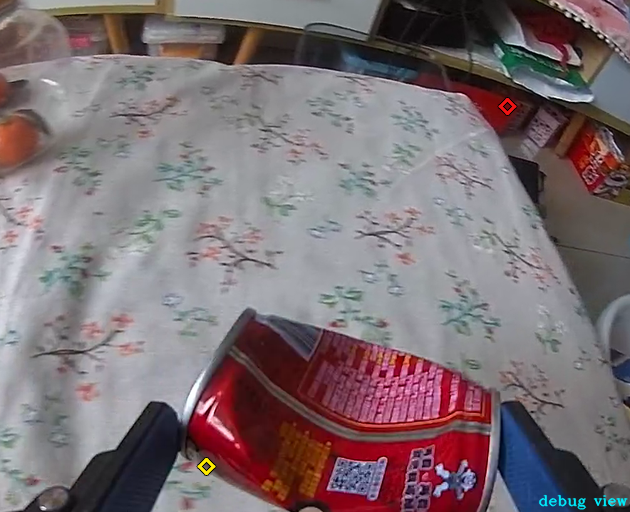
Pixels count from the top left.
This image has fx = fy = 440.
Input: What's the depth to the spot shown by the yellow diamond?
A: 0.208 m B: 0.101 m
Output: B
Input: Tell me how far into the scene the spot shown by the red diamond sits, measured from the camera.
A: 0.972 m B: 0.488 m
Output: A
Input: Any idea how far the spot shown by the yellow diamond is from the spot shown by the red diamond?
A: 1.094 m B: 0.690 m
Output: A
